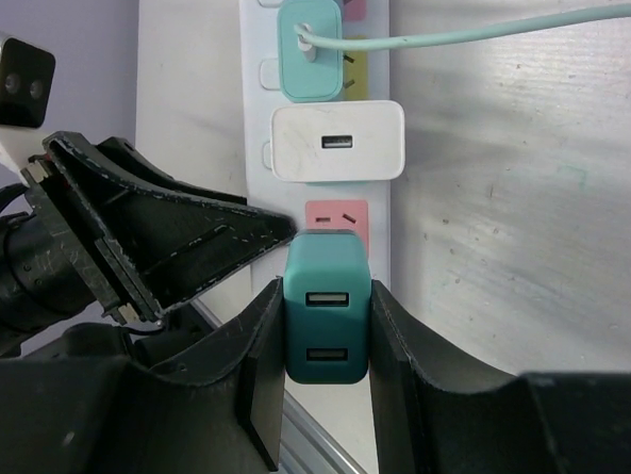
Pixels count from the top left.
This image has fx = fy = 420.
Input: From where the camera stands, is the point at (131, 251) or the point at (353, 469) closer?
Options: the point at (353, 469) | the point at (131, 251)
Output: the point at (131, 251)
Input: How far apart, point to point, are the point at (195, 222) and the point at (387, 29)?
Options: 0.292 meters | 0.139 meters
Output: 0.139 meters
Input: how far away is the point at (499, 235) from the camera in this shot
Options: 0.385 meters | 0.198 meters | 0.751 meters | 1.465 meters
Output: 0.198 meters
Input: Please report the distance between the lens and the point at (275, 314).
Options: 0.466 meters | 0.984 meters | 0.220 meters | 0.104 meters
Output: 0.104 meters
